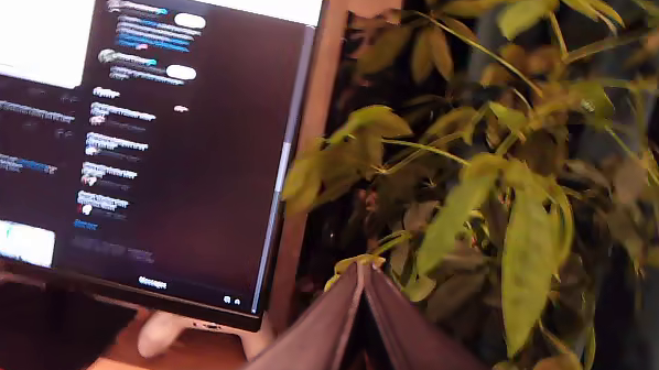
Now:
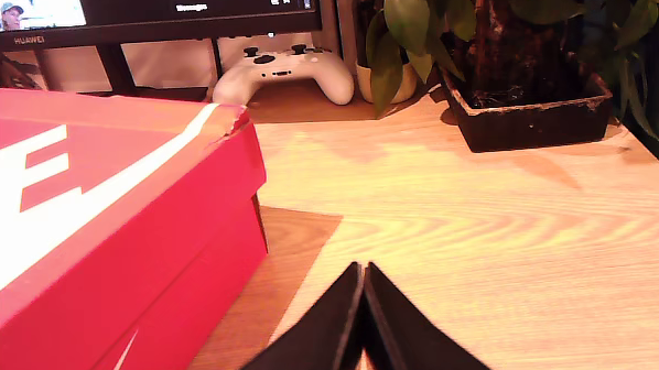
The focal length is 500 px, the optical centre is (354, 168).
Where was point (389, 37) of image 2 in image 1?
hidden
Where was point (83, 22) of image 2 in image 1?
[48, 263]
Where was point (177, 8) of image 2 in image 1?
[140, 279]
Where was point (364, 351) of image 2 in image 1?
on the gripper
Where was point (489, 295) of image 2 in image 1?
out of view
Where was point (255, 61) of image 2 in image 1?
hidden
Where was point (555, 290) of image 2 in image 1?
out of view
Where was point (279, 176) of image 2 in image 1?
out of view
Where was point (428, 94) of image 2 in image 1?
out of view
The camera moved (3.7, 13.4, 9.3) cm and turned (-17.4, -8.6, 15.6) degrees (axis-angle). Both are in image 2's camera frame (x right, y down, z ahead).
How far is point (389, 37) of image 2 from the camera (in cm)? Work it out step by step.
Same point in image 1: hidden, so can't triangulate
Depth: about 47.9 cm
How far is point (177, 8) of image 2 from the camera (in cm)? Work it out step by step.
Same point in image 1: (140, 279)
Lens distortion: small
Without the rotation = (140, 279) rotated by (17.4, 8.6, -15.6) degrees = (244, 165)
Parallax in y = 165 - 8 = 157 px
Pixels from centre = 165 - 168 = -3 px
Depth = (focal length * move down - pixels from centre * move ahead) / parallax = (500 * 13.4 - (-3) * 9.3) / 157 = (6700 - (-27.9)) / 157 = 6727.9 / 157 = 42.9 cm
